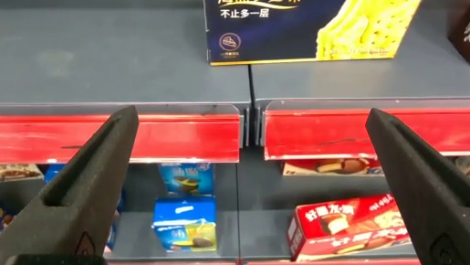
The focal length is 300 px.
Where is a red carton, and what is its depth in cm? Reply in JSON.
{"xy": [340, 227], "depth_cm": 46.0}
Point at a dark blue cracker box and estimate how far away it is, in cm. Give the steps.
Pixel: (184, 216)
Endpoints: (152, 223), (215, 223)
Size in the image = 215 − 152 = 63 px
True size ≈ 9.4 cm
Distance from the camera = focal length × true size / size in the image = 300 × 9.4 / 63 = 44.8 cm
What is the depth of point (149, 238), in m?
0.54
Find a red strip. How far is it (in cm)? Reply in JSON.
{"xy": [178, 138], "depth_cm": 22.8}
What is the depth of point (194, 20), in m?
0.29
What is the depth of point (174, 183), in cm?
56.2
